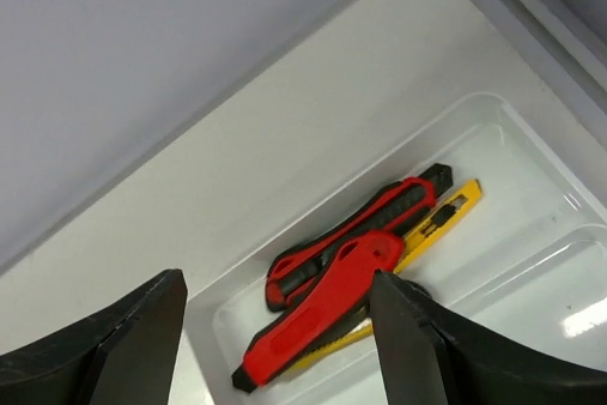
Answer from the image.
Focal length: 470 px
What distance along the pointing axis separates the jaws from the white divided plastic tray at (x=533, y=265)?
0.084 m more.

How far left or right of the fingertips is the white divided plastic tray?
Close to 0.157 m right.

